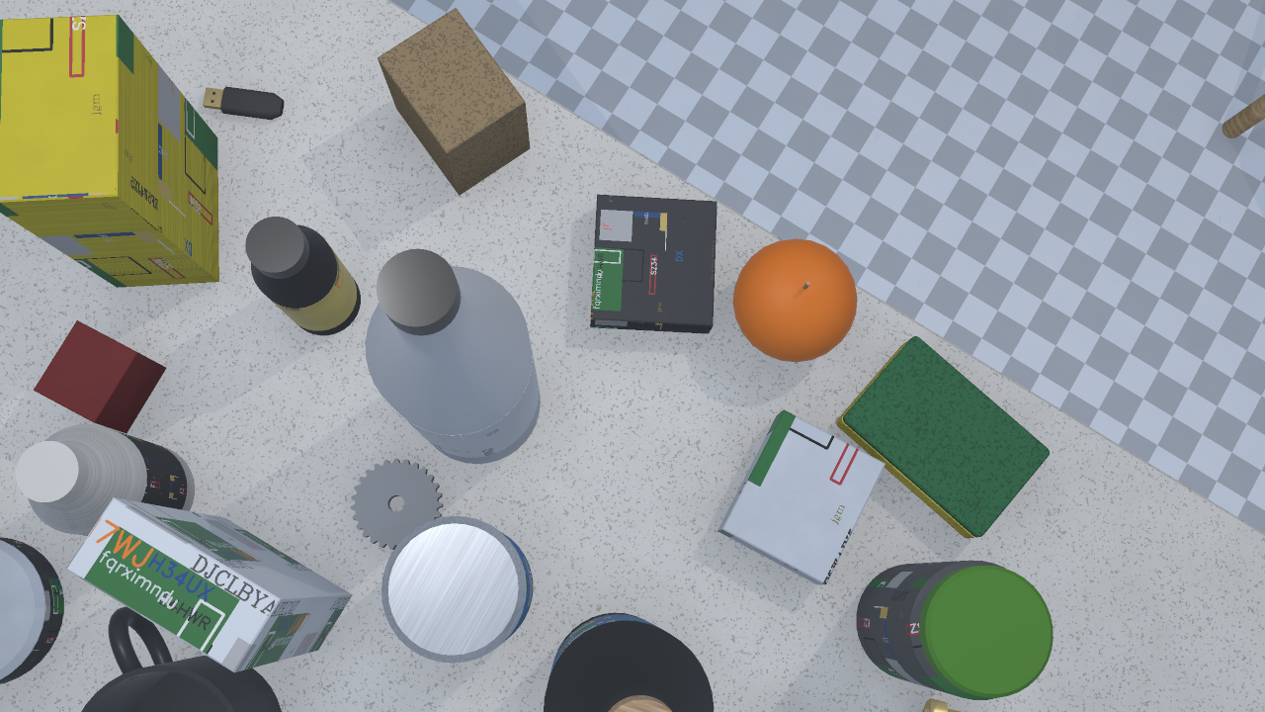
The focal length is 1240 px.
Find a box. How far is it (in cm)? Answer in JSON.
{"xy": [801, 497], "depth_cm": 73.1}
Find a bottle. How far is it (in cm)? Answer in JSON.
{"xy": [99, 475], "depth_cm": 62.5}
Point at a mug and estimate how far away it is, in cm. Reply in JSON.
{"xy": [172, 685], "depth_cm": 71.9}
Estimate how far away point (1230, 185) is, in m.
1.802
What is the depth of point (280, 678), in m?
0.727
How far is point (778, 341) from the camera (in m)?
0.723
